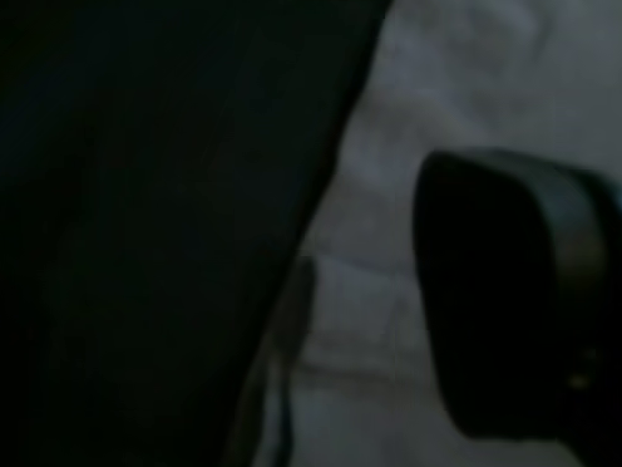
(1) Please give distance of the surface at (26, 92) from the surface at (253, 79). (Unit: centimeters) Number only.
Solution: 8.3
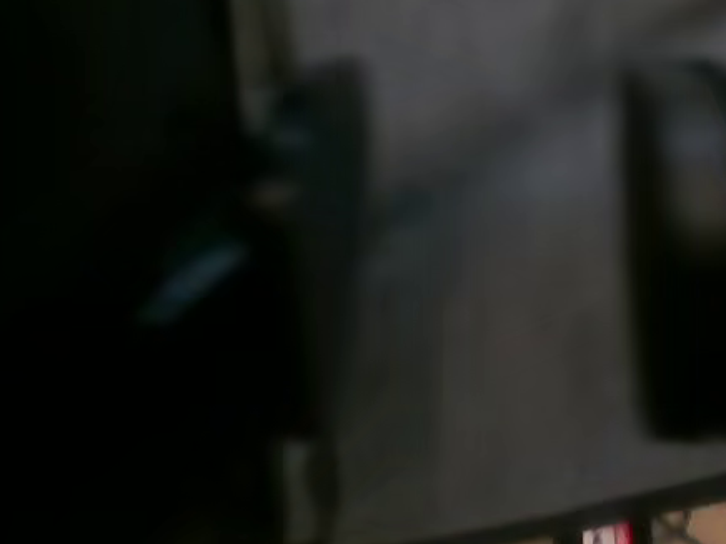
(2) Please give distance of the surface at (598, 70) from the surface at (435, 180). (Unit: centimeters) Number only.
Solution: 4.1
